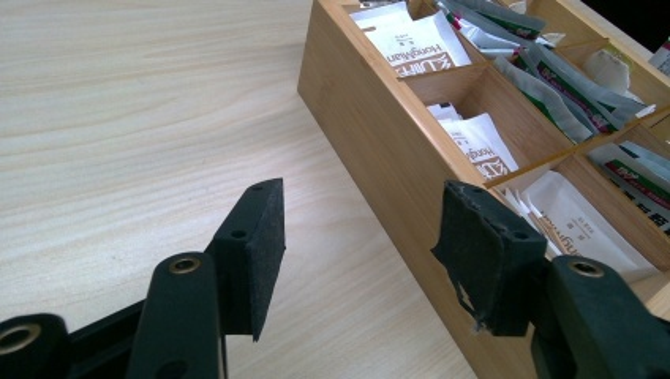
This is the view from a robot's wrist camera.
Input: Check: the point at [613, 82] nearer than 0.5 m to camera? (Y/N)
Output: Y
Input: please estimate depth for the point at [215, 160]
Use meters. Round it.
Output: Around 0.21 m
Input: Tell me which of the point at [403, 210] and the point at [223, 232] is more distant from the lens.
Output: The point at [403, 210]
Input: Depth reading at the point at [598, 213] in meters? Round it.
Output: Around 0.17 m
Input: What's the spatial distance between the point at [223, 232] and the point at [613, 82] in meters? Round it.
Output: Around 0.30 m
Input: What's the distance from my viewpoint to the point at [294, 152] in meters? Round it.
Output: Around 0.23 m
